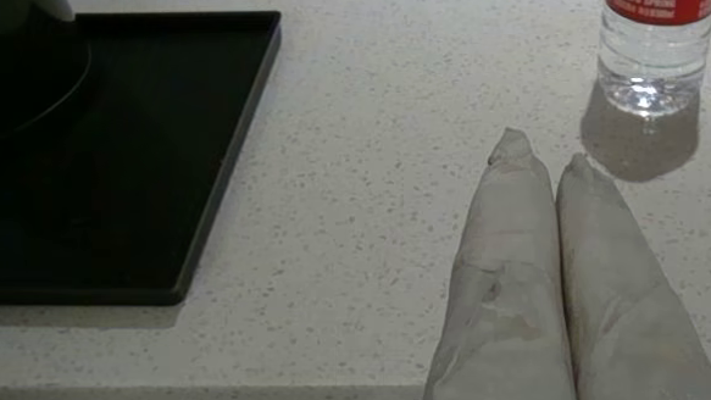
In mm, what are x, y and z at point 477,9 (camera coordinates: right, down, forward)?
(87, -132, 547)

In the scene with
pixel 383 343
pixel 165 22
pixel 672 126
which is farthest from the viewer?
pixel 165 22

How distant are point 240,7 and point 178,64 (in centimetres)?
7.8

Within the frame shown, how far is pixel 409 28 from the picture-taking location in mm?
538

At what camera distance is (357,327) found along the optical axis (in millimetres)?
359

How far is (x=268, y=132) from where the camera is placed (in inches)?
18.57

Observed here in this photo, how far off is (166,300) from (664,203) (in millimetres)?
247

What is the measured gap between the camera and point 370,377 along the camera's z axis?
33.8cm

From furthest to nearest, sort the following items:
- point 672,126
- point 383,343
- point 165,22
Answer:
point 165,22
point 672,126
point 383,343

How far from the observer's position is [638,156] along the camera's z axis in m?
0.416

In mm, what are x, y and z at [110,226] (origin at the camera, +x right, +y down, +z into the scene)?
(-121, 14, 423)

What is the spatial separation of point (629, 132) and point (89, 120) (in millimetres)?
314

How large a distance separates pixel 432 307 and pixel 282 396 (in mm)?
77

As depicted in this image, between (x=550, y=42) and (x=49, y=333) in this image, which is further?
(x=550, y=42)

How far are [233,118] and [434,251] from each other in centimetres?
15.8

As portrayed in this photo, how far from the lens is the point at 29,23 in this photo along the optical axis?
0.466 meters

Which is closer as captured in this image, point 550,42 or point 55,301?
point 55,301

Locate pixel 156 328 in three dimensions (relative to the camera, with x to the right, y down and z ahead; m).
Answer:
(-0.088, 0.059, 0.376)

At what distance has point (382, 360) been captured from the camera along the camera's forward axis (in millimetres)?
344

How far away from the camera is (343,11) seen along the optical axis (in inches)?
22.18

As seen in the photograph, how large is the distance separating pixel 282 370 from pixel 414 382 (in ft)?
0.190

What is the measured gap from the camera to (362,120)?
469 mm
